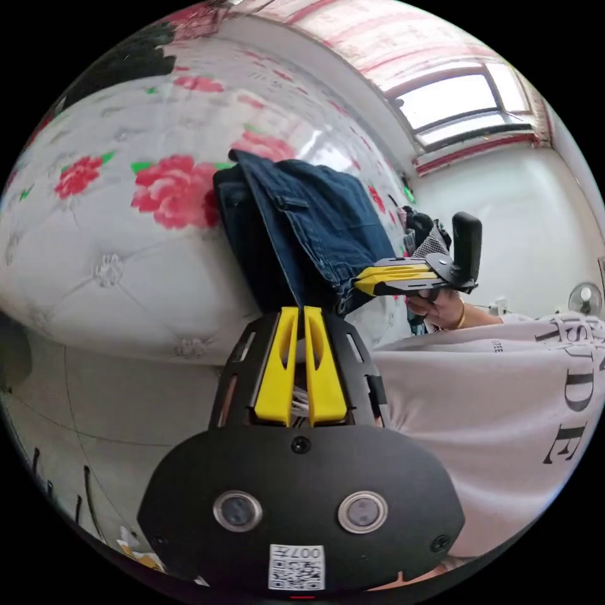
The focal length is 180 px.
### From this vantage point, how far off is the spot at <341, 390>? Use centimeters.
7.0 centimetres

### I need to know which is nearer the camera, the spot at <409, 193> or the spot at <229, 408>.
the spot at <229, 408>

### Range to the spot at <214, 239>? Use centimeters.
19.2 centimetres

### What's the 3D distance the spot at <276, 401> to the spot at <214, 239>? Use centimeters.
20.2 centimetres

### Between the spot at <341, 390> and the spot at <409, 193>, how far is it? Use centimeters.
249.0 centimetres

### Please report the distance between the lens and the spot at <353, 409>. Use centimeters.
6.2 centimetres

### Judging by depth only, is the spot at <276, 401> nearer to the viewer than the spot at <173, 206>? Answer yes or no.
yes

### Let me check the distance from the spot at <229, 408> to the spot at <173, 206>. Use centimeters.
23.3 centimetres

